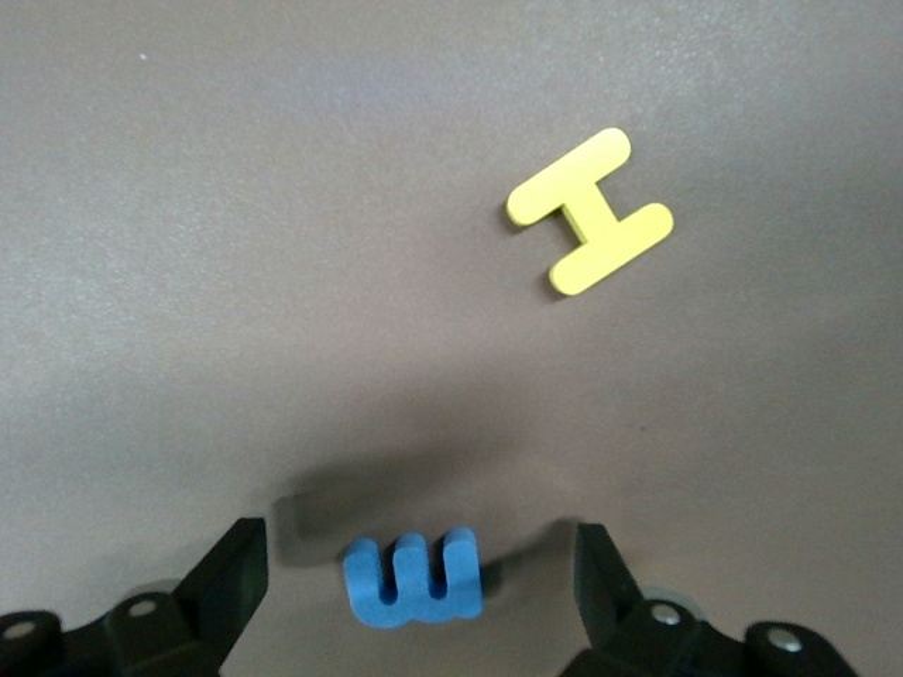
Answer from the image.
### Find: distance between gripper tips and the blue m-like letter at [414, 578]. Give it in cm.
About 1.8 cm.

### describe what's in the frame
Two black gripper jaws sit open on either side of a blue letter shaped like an m or w, with a yellow H- or I-shaped letter farther up on a plain grey surface.

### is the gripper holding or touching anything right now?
no, nothing

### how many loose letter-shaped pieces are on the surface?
two

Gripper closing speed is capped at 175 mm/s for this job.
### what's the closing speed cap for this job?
The cap is 175 mm/s.

